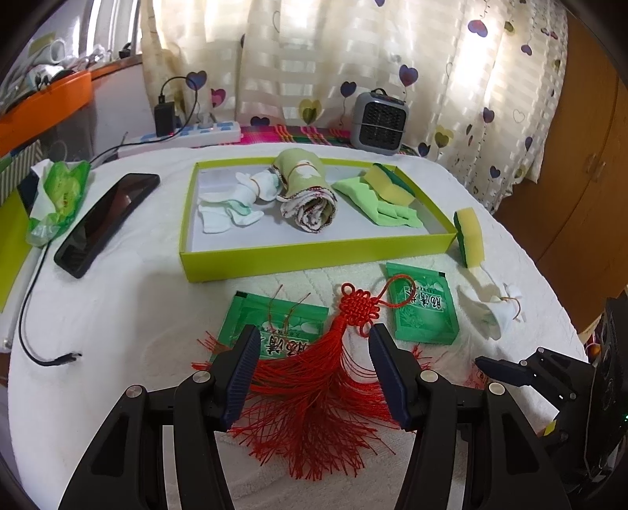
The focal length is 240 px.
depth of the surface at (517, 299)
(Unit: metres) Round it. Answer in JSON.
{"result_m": 0.19}
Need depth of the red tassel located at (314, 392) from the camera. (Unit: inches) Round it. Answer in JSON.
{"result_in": 5}
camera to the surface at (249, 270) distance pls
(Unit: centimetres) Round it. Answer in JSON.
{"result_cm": 19}
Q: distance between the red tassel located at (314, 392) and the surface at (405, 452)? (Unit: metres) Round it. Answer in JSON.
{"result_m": 0.08}
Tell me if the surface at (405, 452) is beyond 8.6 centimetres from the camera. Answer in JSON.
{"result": true}
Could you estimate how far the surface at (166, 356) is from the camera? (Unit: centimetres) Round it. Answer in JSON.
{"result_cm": 14}
